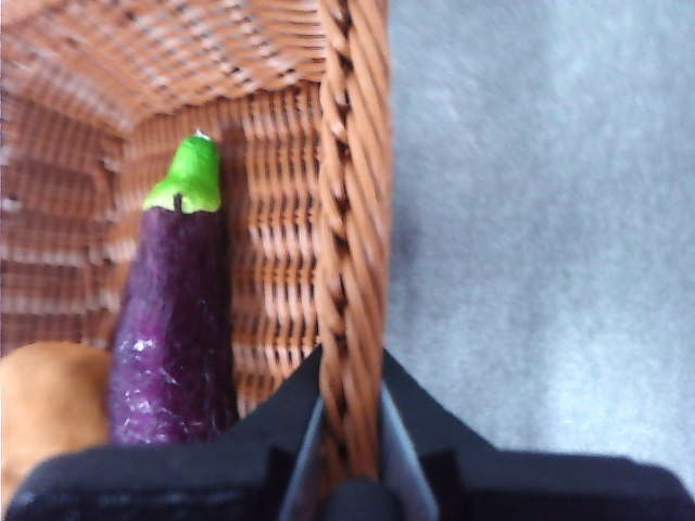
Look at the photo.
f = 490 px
For the purple eggplant at x=175, y=327 versus the surface at x=359, y=358, closer to the camera is the surface at x=359, y=358.
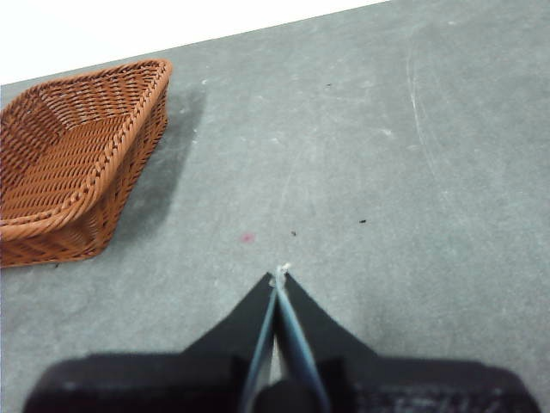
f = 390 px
For the basket at x=70, y=172 versus the surface at x=389, y=320, closer to the camera is the surface at x=389, y=320.
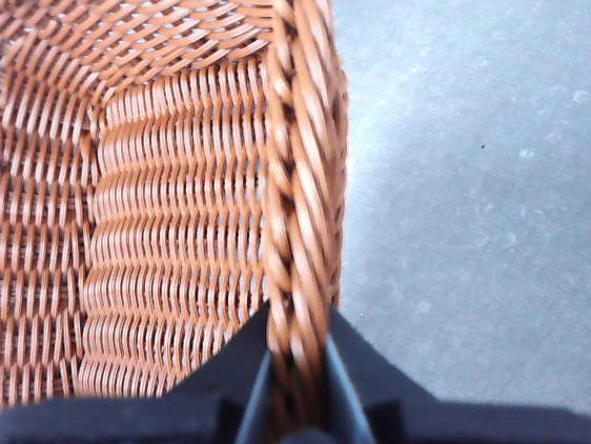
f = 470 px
For the basket at x=147, y=198 versus the surface at x=357, y=140, closer to the camera is the basket at x=147, y=198.
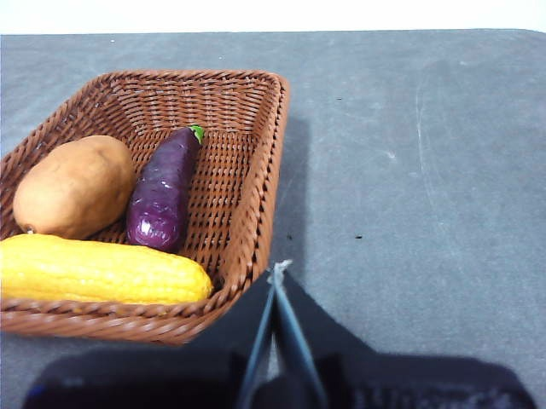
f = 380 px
For the orange-brown potato at x=75, y=187 versus the yellow corn cob at x=98, y=271, closer to the camera is the yellow corn cob.
